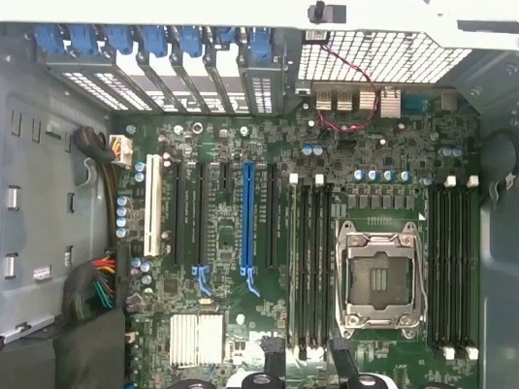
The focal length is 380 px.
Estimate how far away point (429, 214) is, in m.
0.341
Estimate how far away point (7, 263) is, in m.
0.210
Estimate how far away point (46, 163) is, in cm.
24.5
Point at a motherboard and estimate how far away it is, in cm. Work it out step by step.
Pixel: (293, 230)
Edge pixels: (131, 275), (478, 255)
Size in the image = √((478 - 131)² + (275 - 255)²) = 348 px
Actual size ≈ 30.5 cm
Depth = focal length · actual size / size in the image = 380 · 30.5 / 348 = 33.3 cm
